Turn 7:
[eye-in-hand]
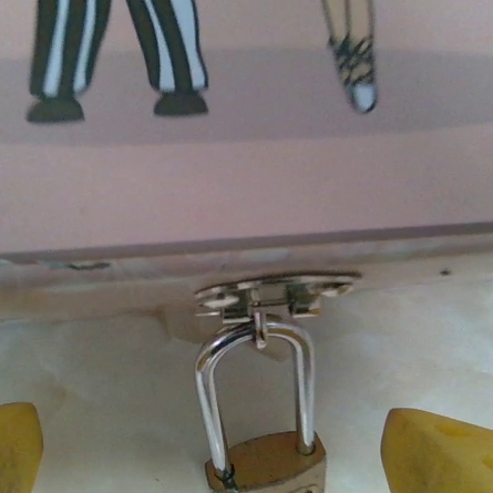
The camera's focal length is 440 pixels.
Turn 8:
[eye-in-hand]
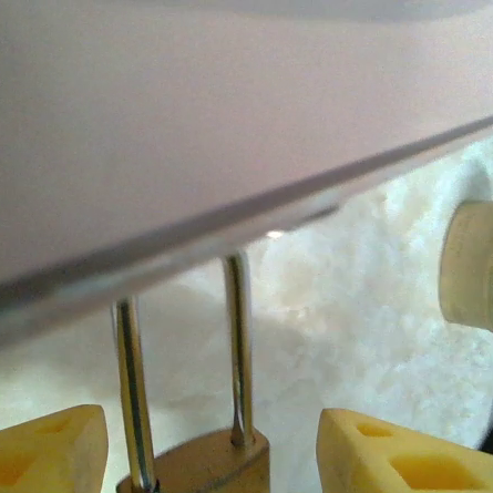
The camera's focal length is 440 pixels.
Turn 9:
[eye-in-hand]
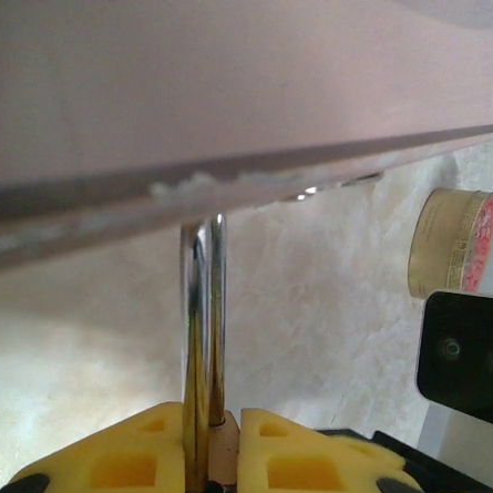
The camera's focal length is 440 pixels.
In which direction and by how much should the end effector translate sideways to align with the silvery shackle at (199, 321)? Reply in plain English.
Maybe 2 millimetres left.
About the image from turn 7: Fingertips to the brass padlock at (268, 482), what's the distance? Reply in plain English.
Approximately 23 millimetres.
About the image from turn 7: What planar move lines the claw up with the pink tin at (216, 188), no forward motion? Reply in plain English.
Just 0 millimetres right and 58 millimetres up.
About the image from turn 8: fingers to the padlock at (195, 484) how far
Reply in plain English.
Roughly 13 millimetres.
